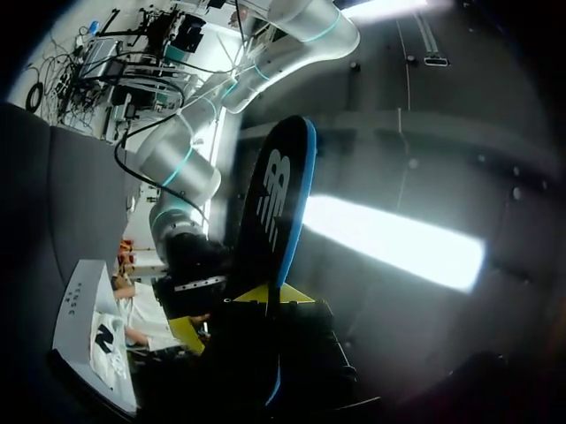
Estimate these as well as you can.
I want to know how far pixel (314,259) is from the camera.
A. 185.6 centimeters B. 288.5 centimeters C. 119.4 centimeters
B
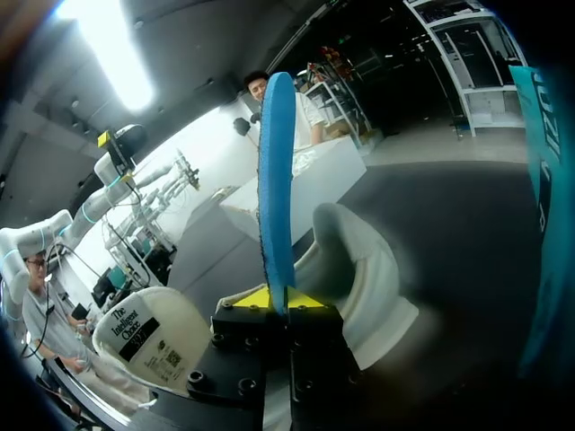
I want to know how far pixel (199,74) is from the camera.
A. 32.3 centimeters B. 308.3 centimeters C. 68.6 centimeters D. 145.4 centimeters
B
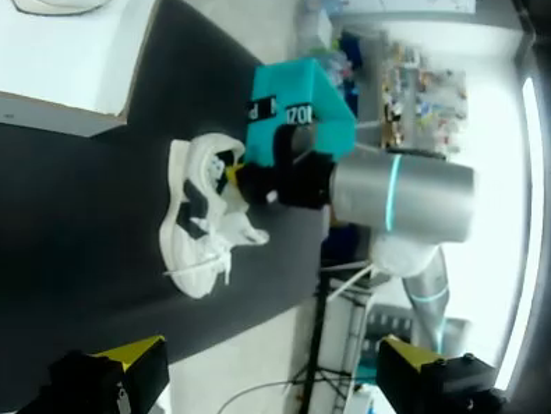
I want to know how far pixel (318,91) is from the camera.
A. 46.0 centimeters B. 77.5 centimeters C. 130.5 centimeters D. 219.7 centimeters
B
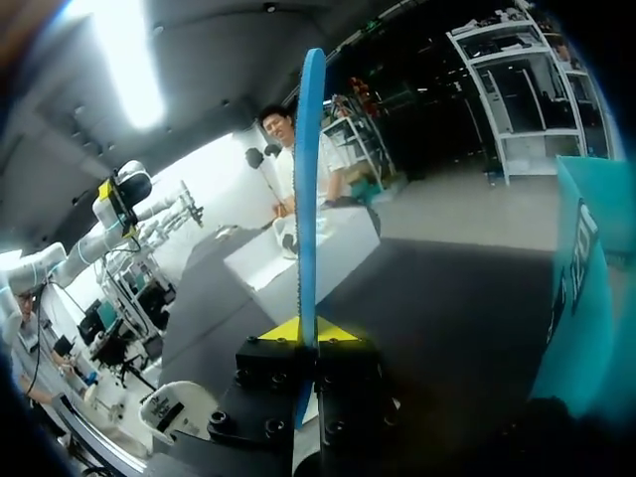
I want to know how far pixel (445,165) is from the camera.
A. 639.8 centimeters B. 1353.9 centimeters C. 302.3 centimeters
C
